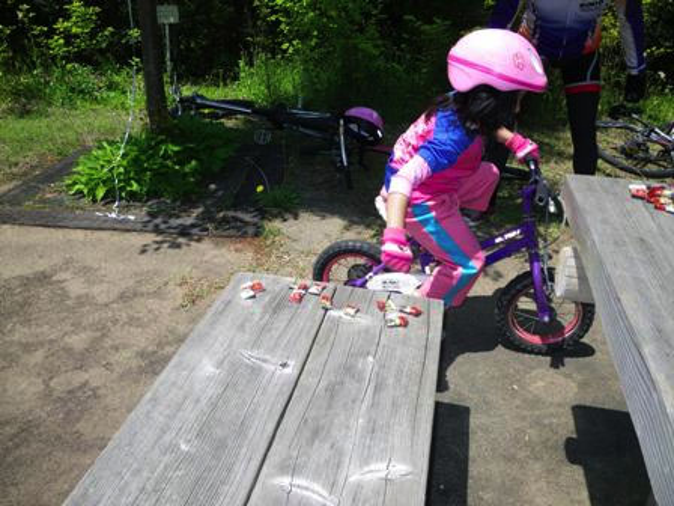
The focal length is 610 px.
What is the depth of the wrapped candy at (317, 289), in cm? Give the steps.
Edge pixels: (308, 288), (326, 288)
True span ≈ 6.8 cm
Span in pixels = 326 - 308 = 18 px
Depth = focal length × true span / span in pixels = 610 × 6.8 / 18 = 230.4 cm
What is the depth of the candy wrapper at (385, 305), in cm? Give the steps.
Edge pixels: (376, 306), (396, 306)
True span ≈ 7.3 cm
Span in pixels = 396 - 376 = 20 px
Depth = focal length × true span / span in pixels = 610 × 7.3 / 20 = 222.7 cm
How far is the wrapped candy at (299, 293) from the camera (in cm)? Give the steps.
Edge pixels: (304, 281), (293, 302)
True span ≈ 8.8 cm
Span in pixels = √((304 - 293)² + (302 - 281)²) = 24 px
Depth = focal length × true span / span in pixels = 610 × 8.8 / 24 = 223.7 cm
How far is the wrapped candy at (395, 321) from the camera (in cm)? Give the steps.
Edge pixels: (385, 320), (408, 320)
True span ≈ 8.4 cm
Span in pixels = 408 - 385 = 23 px
Depth = focal length × true span / span in pixels = 610 × 8.4 / 23 = 222.8 cm
